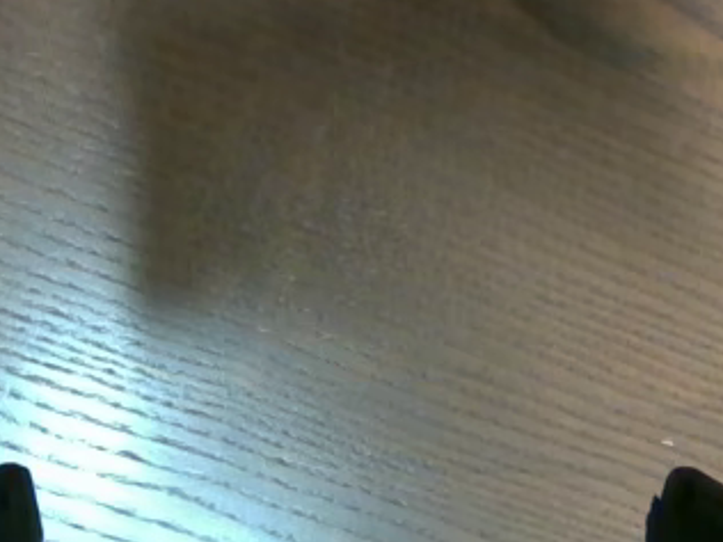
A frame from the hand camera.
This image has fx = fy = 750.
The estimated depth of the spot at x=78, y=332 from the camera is 17 cm.
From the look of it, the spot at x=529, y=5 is 17 cm from the camera.
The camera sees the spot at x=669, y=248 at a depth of 19 cm.
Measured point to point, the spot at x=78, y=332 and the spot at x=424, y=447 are 9 cm apart.
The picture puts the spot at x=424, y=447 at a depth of 19 cm.
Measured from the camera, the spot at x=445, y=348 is 18 cm away.
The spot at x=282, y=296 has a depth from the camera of 17 cm.
